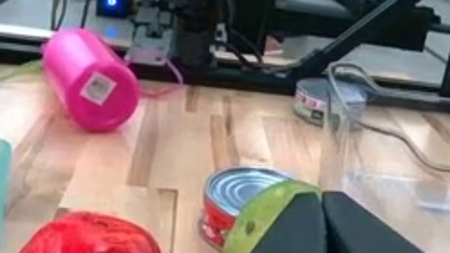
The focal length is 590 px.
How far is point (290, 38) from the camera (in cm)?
116.2
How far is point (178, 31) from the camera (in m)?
0.75
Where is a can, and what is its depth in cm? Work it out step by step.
Position in the image: (234, 185)
Edge pixels: (199, 228), (259, 168)
Size in pixels = √((259 − 199)² + (228 − 168)²) = 85 px
Actual size ≈ 6.8 cm
Depth = focal length × actual size / size in pixels = 590 × 6.8 / 85 = 47.2 cm
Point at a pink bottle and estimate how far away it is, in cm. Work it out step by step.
Position in the image: (93, 82)
Edge pixels: (62, 102), (115, 54)
Size in pixels = √((115 − 62)² + (102 − 54)²) = 72 px
Actual size ≈ 6.8 cm
Depth = focal length × actual size / size in pixels = 590 × 6.8 / 72 = 55.7 cm
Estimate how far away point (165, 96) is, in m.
0.69
